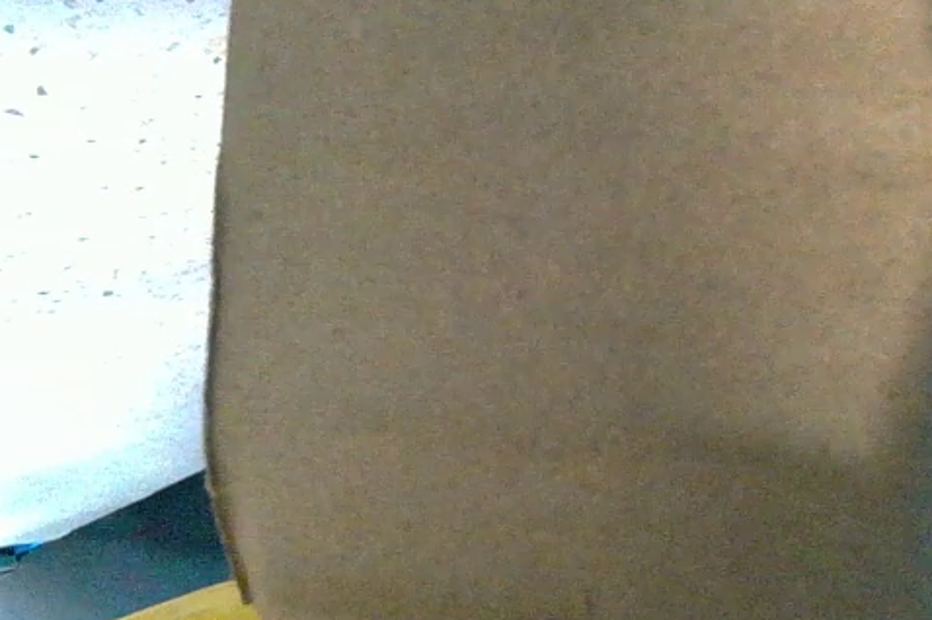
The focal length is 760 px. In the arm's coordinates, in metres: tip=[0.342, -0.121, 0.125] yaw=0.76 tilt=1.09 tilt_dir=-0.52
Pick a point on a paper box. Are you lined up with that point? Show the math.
Paper box: at (599, 326)
Spot straight below the gripper: above the picture
Gap right in the picture ≈ 0.017 m
Gap up in the picture ≈ 0.042 m (measured in the arm's xy plane; from this camera angle, the point appears below the landing spot)
Picture right, in the arm's axes = (cos(yaw), sin(yaw)) = (cos(0.76), sin(0.76)) = (0.725, 0.689)
Picture up, in the arm's axes = (-sin(yaw), cos(yaw)) = (-0.689, 0.725)
Move = gap right * picture right + gap up * picture up = 0.017 * (0.725, 0.689) + 0.042 * (-0.689, 0.725) = (-0.017, 0.042) m
Target = tip + move = (0.342, -0.121) + (-0.017, 0.042) = (0.325, -0.079) m
Length of the move = sqrt((-0.017)^2 + 0.042^2) = 0.045 m
Lined up (within 0.02 m)? 0.045 >= 0.02, so no
